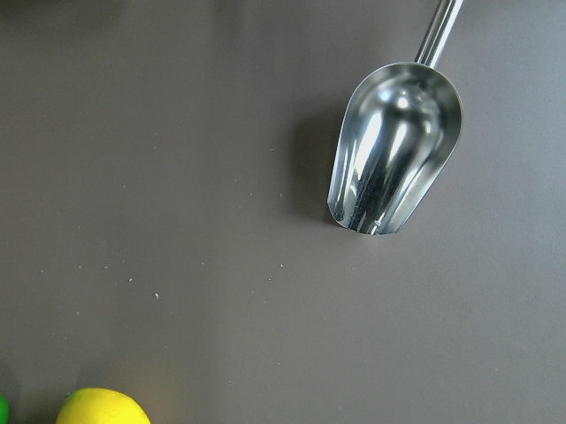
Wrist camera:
Prompt: Distance between pixel (485,175) and pixel (399,307) please
Use cm.
Response: ~14.8 cm

Prompt: Camera distance of pixel (285,233)? Use cm.
Response: ~37.0 cm

Prompt: Tell me how far into the scene pixel (398,327) sits, measured from the camera. Use cm.
Response: ~37.1 cm

Prompt: Please tell me the depth of pixel (544,350) as seen from the camera. Use cm.
Response: ~37.6 cm

Prompt: Give me the range from the camera to pixel (485,175). Use cm.
Response: ~38.1 cm

Prompt: Estimate the camera's range to pixel (416,117). Use cm.
Response: ~35.3 cm

